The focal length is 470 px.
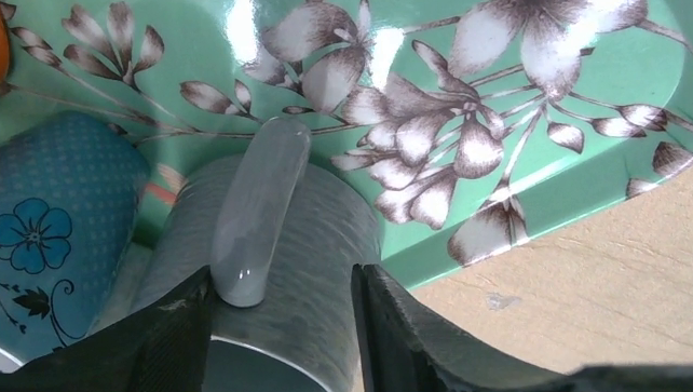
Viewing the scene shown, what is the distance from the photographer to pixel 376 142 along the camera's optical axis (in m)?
0.188

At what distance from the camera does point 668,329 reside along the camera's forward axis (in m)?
0.251

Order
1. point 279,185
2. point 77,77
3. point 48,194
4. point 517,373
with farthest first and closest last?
1. point 77,77
2. point 48,194
3. point 279,185
4. point 517,373

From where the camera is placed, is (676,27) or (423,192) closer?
(676,27)

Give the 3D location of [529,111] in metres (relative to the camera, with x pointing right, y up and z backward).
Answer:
(0.065, 0.030, -0.169)

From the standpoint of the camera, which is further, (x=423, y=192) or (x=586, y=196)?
(x=423, y=192)

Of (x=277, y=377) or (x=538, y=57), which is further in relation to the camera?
(x=277, y=377)

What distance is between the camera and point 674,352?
26.5cm

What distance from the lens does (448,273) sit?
21.5 centimetres

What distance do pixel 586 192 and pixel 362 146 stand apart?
87 mm

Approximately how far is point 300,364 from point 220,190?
7.3cm

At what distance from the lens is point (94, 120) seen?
0.651 feet

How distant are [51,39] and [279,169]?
115 millimetres

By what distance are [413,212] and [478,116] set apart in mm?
57

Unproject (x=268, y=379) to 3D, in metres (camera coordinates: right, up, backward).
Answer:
(-0.037, -0.086, -0.215)

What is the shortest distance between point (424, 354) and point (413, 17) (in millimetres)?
110

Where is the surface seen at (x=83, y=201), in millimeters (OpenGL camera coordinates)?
(-99, -2, -169)

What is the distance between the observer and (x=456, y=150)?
0.186 meters

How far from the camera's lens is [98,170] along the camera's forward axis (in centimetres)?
18.3

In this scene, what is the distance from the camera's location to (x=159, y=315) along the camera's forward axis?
3.91 inches

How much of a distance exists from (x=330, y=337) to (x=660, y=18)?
14.1 cm

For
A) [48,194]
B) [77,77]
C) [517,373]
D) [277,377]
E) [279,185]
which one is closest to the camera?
[517,373]

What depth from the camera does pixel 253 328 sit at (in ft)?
0.473
